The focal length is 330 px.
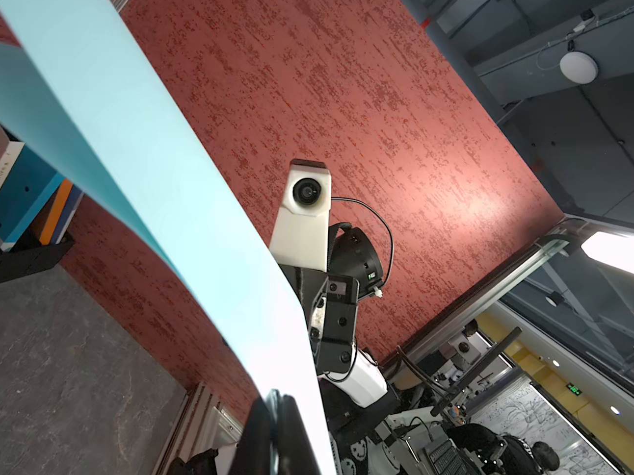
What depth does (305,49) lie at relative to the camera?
0.707 m

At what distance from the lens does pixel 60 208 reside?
569 mm

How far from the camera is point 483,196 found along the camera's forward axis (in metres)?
0.804

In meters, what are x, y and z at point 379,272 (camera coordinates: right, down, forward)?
(0.058, 0.032, 0.333)

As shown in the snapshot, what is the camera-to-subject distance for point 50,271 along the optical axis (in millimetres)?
679

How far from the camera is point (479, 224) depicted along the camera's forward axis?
81.9 cm

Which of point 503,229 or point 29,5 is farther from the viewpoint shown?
point 503,229

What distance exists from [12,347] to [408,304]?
0.821m

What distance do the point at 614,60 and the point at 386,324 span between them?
8.190 ft

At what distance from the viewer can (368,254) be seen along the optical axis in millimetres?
331

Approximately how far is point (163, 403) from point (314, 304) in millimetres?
662

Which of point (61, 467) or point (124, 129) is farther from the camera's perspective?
point (61, 467)

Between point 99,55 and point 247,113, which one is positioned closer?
point 99,55

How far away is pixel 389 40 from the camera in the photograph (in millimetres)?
713

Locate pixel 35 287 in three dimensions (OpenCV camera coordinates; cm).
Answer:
(-59.0, 9.8, 62.5)

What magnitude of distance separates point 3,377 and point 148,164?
2.195 ft

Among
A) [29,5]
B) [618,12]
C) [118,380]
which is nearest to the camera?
[29,5]

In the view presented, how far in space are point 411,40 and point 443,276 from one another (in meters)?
0.503

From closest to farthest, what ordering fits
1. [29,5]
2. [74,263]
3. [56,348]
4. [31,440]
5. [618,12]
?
1. [29,5]
2. [31,440]
3. [56,348]
4. [74,263]
5. [618,12]

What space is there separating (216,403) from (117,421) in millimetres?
300

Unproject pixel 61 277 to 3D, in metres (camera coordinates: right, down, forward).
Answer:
(-0.589, 0.087, 0.695)

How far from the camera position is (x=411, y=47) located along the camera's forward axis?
71.9 cm

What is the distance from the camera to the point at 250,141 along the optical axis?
0.741 meters
